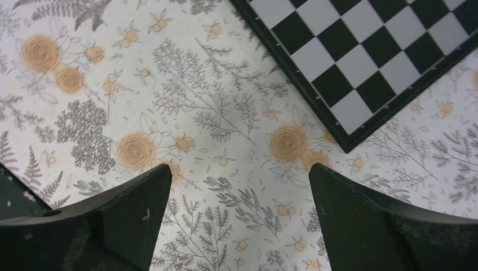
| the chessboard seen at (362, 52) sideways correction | 13.4 centimeters to the right. |
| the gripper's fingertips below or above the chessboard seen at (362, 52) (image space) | Below. |
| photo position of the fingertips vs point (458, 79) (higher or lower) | Lower. |
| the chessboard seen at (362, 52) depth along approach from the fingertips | 16.2 centimeters. |
